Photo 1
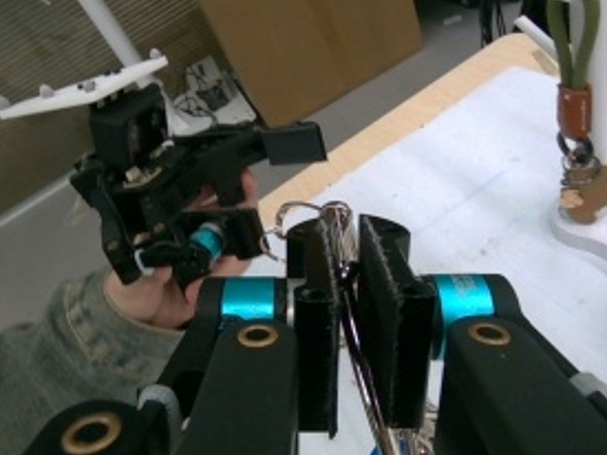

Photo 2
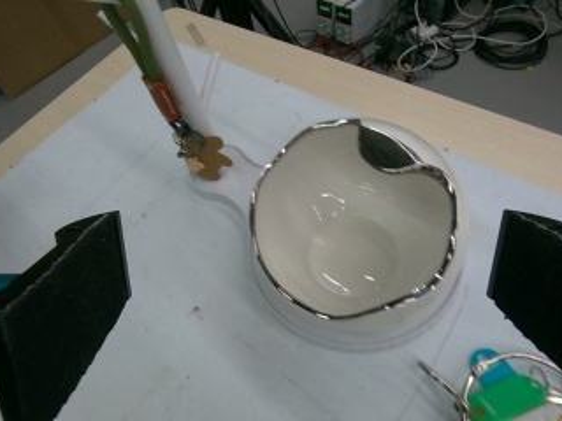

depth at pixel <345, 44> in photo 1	188.5 cm.
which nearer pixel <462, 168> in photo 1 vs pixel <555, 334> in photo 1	Pixel <555, 334> in photo 1.
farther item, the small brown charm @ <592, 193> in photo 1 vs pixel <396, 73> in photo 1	Pixel <396, 73> in photo 1.
